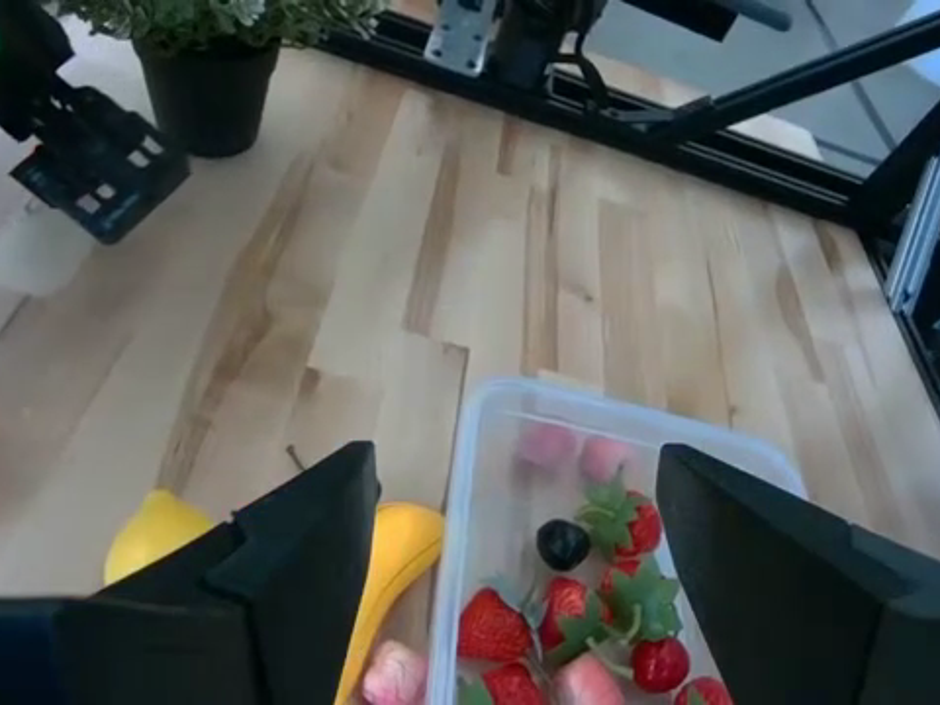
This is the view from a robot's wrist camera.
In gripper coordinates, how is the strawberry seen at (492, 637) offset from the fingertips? right by 0.2 cm, down by 13.7 cm and forward by 10.5 cm
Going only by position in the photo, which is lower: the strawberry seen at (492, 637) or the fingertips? the strawberry seen at (492, 637)
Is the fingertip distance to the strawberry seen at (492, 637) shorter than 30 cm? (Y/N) Y
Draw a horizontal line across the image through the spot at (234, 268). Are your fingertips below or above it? below
